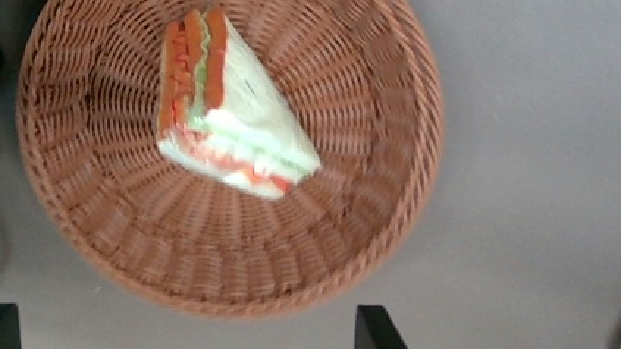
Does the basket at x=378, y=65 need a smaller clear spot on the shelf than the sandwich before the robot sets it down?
no
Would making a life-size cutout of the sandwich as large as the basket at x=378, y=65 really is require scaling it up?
yes
